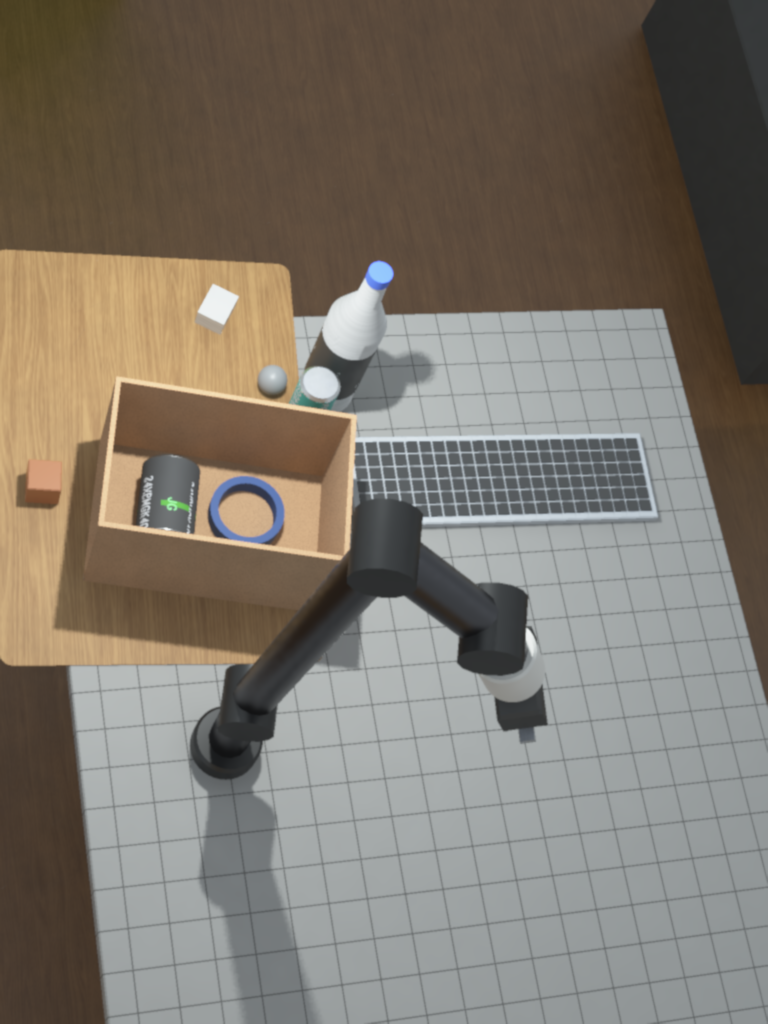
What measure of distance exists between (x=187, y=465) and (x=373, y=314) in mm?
301

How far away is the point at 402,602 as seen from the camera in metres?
2.338

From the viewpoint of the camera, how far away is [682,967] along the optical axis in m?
2.228

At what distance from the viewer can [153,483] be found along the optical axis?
7.348 feet

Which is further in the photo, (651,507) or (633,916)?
(651,507)

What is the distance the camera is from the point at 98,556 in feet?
7.110

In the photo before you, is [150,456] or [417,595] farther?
[150,456]

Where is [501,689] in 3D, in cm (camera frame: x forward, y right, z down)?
(180.2, 11.8, 17.8)

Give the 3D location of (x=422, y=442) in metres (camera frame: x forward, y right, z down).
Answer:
(2.426, 0.052, -0.094)

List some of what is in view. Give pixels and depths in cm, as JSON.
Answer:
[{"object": "ball", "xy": [272, 379], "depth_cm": 238.2}, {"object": "can", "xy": [168, 494], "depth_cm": 223.0}]

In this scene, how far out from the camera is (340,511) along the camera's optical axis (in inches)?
87.22

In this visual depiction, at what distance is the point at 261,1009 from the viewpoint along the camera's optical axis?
6.810 ft

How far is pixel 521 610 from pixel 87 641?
701 millimetres

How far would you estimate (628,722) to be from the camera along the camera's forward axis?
7.708 feet

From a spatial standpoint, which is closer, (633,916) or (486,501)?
(633,916)

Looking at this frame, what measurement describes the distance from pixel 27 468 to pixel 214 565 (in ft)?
0.916

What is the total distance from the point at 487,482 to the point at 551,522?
0.104 m

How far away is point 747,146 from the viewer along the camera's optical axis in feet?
11.378
